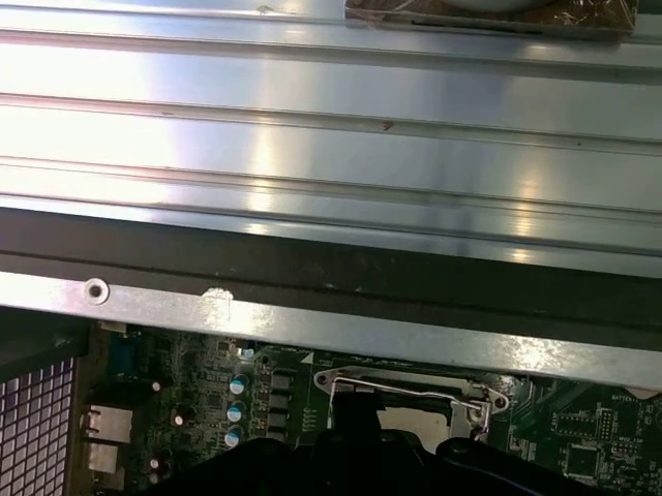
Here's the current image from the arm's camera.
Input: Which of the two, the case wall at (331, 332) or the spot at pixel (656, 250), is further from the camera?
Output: The spot at pixel (656, 250).
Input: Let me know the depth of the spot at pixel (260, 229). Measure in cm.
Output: About 25.6 centimetres.
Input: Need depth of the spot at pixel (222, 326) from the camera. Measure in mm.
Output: About 73 millimetres.
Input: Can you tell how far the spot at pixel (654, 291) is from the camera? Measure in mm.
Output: About 66 millimetres.
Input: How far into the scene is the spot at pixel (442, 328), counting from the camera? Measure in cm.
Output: About 7.0 centimetres.
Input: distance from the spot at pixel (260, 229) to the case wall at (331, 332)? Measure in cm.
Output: About 19.2 centimetres.
